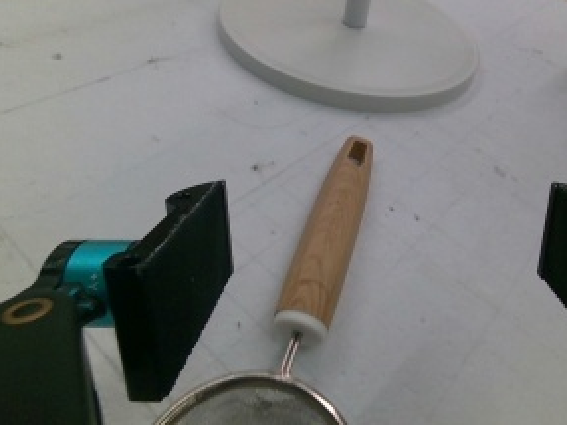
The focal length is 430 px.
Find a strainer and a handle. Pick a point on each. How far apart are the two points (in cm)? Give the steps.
Strainer: at (252, 398), depth ≈ 14.8 cm
Handle: at (306, 310), depth ≈ 15.8 cm
Offset across the image ≈ 3.3 cm
Depth offset = 15.8 − 14.8 = 1.0 cm
Distance = √(offset across the image² + depth offset²) = √(3.3² + 1.0²) = 3.4 cm
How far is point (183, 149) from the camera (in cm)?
23.2
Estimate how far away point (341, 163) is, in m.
0.225
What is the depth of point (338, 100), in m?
0.280
